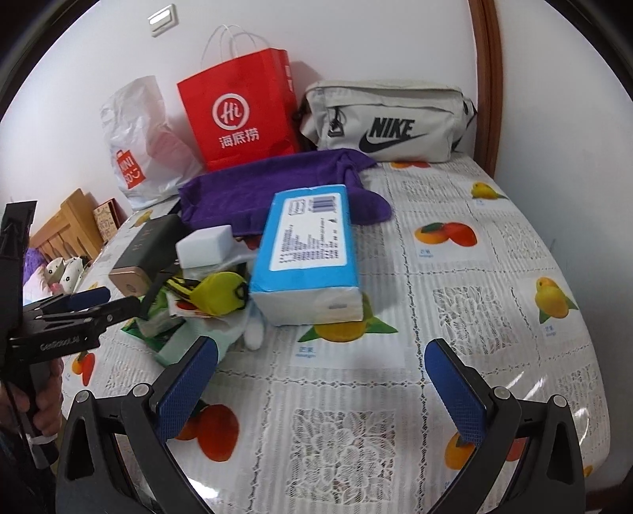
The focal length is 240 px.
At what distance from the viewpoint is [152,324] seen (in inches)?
7.65

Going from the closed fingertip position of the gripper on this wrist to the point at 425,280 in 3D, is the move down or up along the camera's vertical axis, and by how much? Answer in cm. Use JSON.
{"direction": "up", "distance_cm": 2.4}

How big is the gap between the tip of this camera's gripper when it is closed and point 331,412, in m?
0.083

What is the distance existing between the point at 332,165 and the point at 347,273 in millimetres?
300

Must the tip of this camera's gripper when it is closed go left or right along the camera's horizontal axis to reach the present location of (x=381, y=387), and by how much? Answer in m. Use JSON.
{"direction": "right", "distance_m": 0.046}

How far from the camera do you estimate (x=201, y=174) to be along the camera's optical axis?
52.7 centimetres

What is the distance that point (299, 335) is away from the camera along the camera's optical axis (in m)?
0.218

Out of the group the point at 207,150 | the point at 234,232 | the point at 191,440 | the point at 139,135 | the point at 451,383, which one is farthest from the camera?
the point at 207,150

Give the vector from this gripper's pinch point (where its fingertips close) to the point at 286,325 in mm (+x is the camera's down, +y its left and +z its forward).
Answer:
(18, 35, 97)

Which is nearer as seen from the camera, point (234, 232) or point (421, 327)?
point (421, 327)

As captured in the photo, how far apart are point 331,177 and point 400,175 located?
5.11 inches

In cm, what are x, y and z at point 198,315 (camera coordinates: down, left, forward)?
(4.3, 11.4, 20.1)

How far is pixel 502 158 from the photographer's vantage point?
46.3 cm

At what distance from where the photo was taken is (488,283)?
220mm

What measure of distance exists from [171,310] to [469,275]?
303 mm

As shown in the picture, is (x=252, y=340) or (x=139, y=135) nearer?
(x=252, y=340)

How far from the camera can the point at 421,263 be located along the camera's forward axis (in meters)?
0.256

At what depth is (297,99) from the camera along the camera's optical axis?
1.596 feet

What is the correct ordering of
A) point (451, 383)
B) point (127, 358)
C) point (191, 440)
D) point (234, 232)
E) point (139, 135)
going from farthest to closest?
point (139, 135) > point (234, 232) > point (127, 358) > point (191, 440) > point (451, 383)

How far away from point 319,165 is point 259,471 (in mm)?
478

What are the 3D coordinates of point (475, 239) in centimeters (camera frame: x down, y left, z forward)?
(-3.9, -20.0, 26.9)

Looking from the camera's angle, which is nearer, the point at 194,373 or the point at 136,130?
the point at 194,373

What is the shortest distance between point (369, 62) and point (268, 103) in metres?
0.270

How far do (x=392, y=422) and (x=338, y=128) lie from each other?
48.2 centimetres

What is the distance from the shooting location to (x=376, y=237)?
298 mm

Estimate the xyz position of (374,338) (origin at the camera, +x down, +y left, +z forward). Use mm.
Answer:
(61, -46, 205)

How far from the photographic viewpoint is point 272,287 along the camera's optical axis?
190 mm
